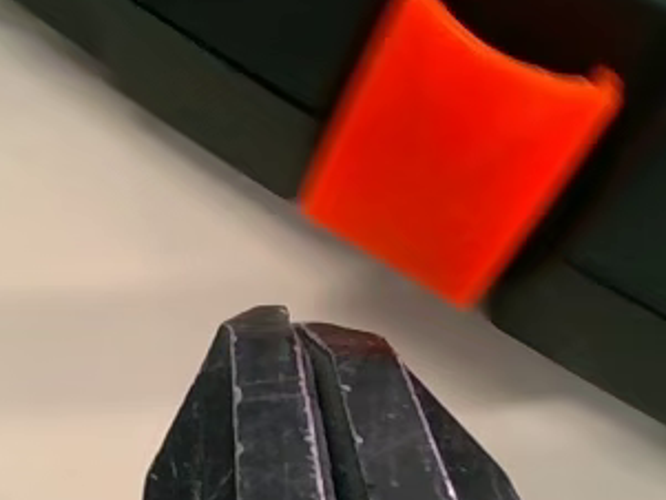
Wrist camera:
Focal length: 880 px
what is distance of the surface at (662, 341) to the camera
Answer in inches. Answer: It's roughly 5.1 inches from the lens.
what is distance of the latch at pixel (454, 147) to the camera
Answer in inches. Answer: It's roughly 4.4 inches from the lens.
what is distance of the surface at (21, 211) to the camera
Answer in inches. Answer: It's roughly 5.4 inches from the lens.
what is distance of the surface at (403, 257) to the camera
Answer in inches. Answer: It's roughly 5.0 inches from the lens.
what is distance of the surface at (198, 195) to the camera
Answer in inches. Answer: It's roughly 5.9 inches from the lens.
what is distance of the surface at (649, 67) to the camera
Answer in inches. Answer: It's roughly 4.3 inches from the lens.
